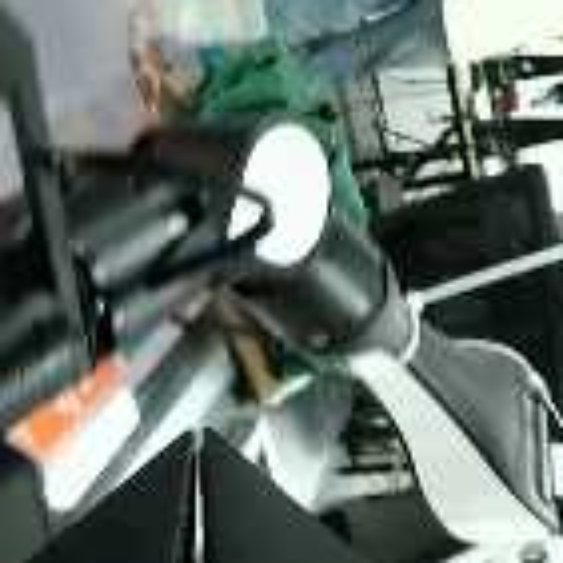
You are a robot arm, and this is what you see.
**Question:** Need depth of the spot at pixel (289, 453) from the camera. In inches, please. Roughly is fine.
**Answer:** 42 in or so.

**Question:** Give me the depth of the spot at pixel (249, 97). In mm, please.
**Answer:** Around 851 mm.

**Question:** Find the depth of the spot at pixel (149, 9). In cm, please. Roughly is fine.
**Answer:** I'd say 90 cm.

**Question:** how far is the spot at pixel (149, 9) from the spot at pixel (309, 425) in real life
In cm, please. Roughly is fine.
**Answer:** I get 52 cm.

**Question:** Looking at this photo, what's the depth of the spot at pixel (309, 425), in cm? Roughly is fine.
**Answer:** 115 cm.

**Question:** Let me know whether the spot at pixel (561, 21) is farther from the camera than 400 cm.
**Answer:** No.

